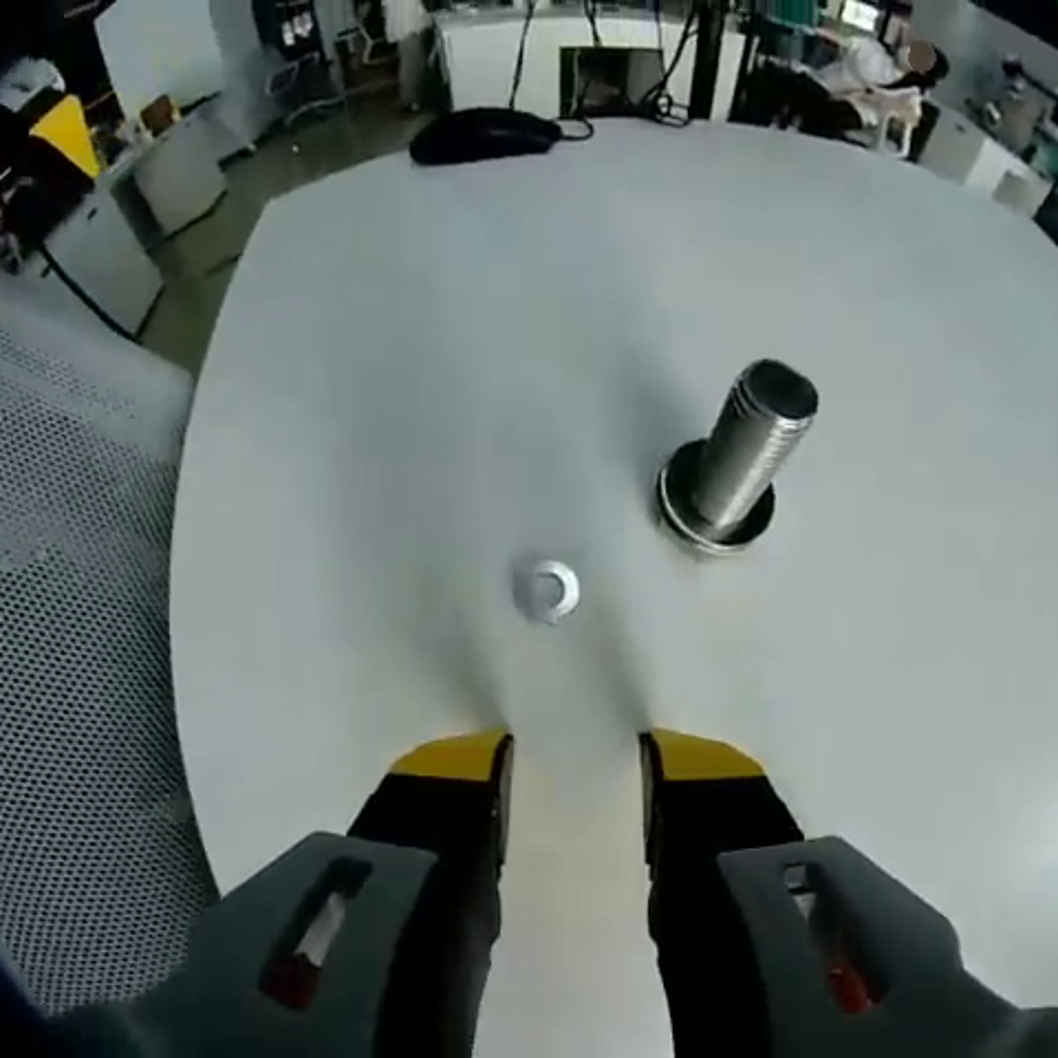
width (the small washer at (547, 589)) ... 2 cm
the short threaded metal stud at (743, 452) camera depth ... 10 cm
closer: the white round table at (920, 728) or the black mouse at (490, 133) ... the white round table
